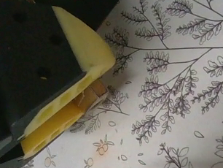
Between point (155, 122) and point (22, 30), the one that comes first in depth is point (22, 30).
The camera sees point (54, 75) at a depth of 116 millimetres.
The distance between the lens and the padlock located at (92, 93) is 155 millimetres.
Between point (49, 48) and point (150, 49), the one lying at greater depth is point (150, 49).
